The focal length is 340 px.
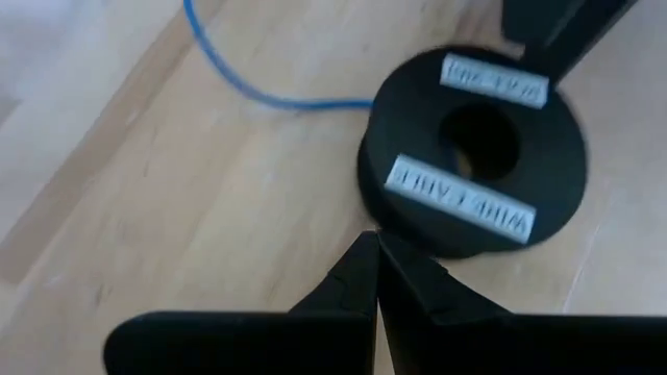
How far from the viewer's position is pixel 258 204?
0.131 metres

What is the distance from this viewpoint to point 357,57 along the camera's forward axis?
15.3 centimetres

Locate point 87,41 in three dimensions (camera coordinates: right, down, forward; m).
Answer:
(-0.107, -0.064, 0.143)

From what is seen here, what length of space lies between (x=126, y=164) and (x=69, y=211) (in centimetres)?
2.6

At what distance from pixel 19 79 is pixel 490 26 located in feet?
0.686

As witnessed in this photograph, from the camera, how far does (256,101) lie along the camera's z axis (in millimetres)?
143

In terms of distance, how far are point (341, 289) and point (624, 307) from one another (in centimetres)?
13.4

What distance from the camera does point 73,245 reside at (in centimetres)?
12.2

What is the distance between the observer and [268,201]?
13.2cm

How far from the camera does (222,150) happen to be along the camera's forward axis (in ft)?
0.445

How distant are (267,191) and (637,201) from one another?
159 millimetres

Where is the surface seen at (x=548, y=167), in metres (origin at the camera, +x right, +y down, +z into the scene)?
(0.068, -0.008, 0.107)

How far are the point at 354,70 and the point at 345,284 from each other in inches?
4.34

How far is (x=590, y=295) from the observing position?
0.133 meters

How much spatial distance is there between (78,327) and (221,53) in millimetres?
118

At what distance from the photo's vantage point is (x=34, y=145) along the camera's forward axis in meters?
0.130

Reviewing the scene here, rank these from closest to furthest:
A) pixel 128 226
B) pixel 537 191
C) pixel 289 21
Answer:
1. pixel 537 191
2. pixel 128 226
3. pixel 289 21

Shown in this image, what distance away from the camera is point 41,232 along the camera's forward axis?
12.2 cm

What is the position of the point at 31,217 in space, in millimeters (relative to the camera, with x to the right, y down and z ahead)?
(-112, 10, 123)

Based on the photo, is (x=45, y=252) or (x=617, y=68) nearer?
(x=45, y=252)

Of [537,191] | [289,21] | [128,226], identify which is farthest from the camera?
[289,21]

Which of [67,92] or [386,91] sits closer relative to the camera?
[386,91]

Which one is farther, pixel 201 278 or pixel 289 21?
pixel 289 21
